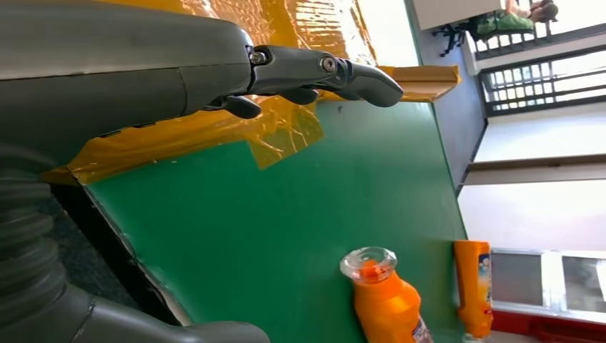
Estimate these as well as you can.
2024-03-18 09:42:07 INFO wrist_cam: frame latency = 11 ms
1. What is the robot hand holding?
It doesn't appear to be holding anything.
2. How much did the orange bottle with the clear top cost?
Can't tell from the photo.
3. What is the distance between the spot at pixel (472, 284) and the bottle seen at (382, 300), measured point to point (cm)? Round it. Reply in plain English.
Roughly 32 cm in a straight line.
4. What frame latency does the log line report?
The log line reports a frame latency of 11 ms.
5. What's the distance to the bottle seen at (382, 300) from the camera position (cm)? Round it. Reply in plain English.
I'd estimate 29 cm.
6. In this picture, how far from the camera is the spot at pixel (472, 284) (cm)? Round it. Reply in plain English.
Maybe 52 cm.
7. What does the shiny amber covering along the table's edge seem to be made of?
It seems to be made of thin plastic film or tape.
